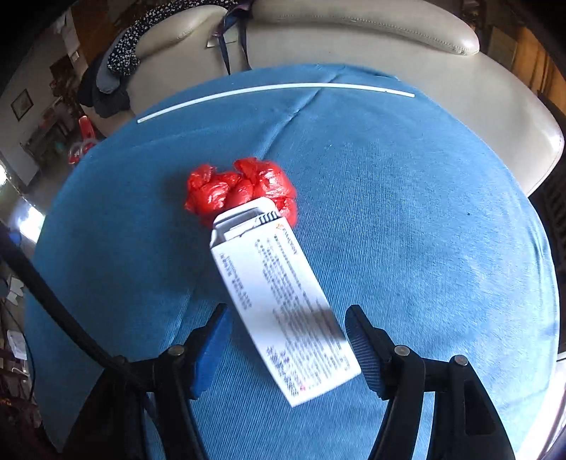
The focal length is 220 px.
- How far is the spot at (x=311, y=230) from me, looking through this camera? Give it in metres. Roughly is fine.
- 0.17 m.
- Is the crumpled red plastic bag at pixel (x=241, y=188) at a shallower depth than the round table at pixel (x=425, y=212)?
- Yep.
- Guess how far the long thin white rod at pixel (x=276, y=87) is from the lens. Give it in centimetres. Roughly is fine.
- 31 cm.
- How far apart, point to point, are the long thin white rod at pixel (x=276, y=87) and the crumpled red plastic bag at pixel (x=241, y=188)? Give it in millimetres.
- 299 mm.
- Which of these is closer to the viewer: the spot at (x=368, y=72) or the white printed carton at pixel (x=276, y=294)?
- The white printed carton at pixel (x=276, y=294).
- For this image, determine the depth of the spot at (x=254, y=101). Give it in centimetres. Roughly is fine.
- 28 cm.
